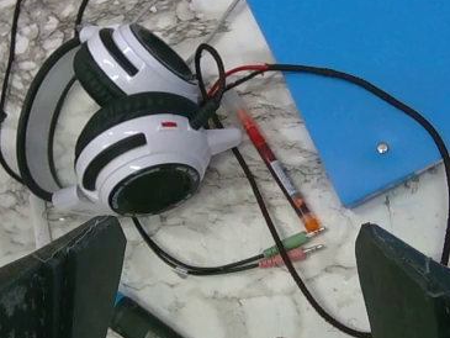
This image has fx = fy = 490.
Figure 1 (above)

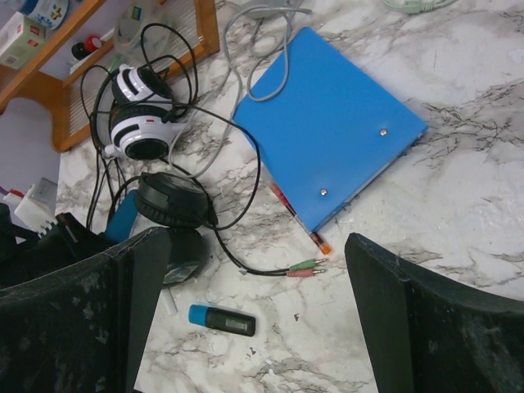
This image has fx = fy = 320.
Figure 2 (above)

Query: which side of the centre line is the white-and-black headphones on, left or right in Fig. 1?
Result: left
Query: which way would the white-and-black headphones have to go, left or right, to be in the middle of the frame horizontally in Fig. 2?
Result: right
